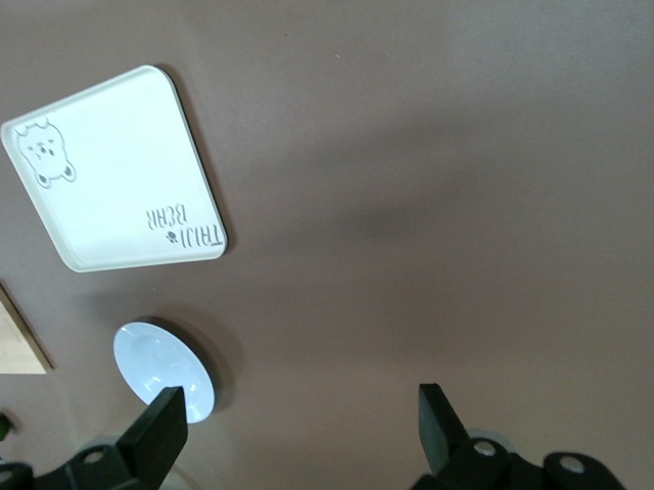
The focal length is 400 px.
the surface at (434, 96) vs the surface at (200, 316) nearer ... surface at (434, 96)
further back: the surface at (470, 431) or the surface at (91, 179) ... surface at (91, 179)
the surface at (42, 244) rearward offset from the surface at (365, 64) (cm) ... 34.4
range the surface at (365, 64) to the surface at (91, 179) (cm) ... 46.9
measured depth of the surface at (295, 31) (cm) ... 41.5
